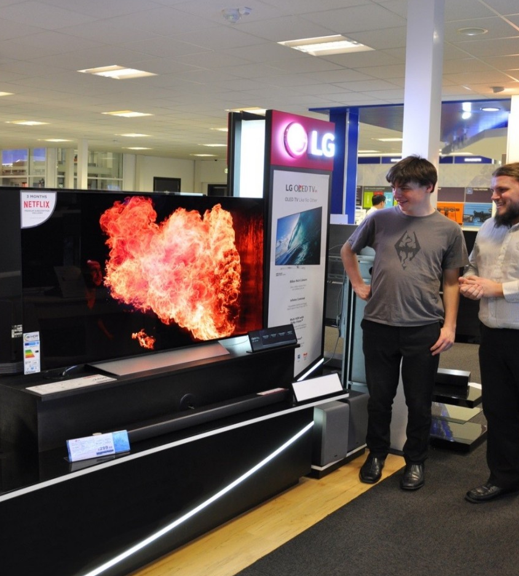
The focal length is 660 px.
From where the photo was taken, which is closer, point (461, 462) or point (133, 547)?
point (133, 547)

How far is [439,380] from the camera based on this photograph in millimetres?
4046

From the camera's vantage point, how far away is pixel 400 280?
10.1 ft

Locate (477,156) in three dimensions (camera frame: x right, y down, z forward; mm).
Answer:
(4264, -2580, 12816)

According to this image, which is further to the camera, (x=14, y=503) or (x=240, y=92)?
(x=240, y=92)

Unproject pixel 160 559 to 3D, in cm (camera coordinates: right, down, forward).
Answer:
(-38, 104, 254)

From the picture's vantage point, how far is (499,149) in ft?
34.8

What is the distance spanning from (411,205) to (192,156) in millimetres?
17966

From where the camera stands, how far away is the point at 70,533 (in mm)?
2161

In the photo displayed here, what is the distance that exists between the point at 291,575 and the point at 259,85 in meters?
6.83

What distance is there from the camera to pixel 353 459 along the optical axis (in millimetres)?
3591

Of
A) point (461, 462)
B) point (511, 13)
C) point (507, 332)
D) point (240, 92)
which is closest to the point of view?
point (507, 332)

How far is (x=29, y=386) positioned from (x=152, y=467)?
536 mm

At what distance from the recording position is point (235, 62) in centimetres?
697

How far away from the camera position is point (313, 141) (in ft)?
12.5

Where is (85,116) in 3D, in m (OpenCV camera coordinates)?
(-3.12, -3.08, 11.82)

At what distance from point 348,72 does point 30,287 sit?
5761mm

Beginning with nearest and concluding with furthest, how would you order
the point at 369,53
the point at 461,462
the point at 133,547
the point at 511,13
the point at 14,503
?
1. the point at 14,503
2. the point at 133,547
3. the point at 461,462
4. the point at 511,13
5. the point at 369,53

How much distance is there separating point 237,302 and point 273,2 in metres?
2.75

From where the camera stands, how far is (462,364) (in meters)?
6.14

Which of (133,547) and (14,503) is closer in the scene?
(14,503)

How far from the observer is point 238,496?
112 inches

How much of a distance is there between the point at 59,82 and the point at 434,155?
6.20 m
